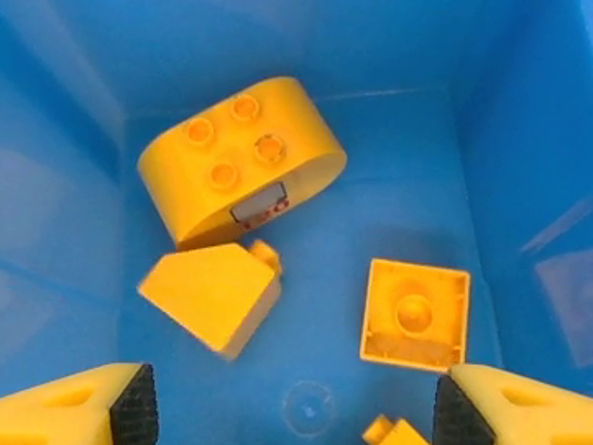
Prompt: Which one's nearer, pixel (x=441, y=431) or the rounded four-stud brick near (x=242, y=160)?
Response: Pixel (x=441, y=431).

Prompt: Need depth of the square single-stud brick near (x=414, y=312) from the camera.
Response: 8.2 inches.

Prompt: Along the viewing direction, how far away is pixel (x=539, y=421)?
Response: 3.0 inches.

Prompt: Distance of pixel (x=99, y=337) from the lens?
Response: 8.1 inches.

